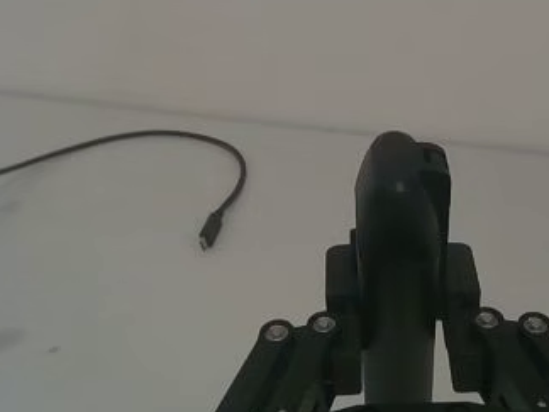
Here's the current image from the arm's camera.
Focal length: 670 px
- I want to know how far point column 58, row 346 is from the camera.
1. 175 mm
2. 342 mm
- 2.
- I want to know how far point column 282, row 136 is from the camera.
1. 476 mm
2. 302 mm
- 1.
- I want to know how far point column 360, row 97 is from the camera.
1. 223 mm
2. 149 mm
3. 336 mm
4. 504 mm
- 4.
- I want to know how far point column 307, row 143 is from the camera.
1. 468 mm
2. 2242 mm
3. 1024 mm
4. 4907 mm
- 1.
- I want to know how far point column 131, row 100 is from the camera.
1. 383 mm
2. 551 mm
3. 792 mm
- 2.
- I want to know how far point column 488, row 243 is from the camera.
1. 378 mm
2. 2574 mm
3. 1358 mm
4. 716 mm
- 1.
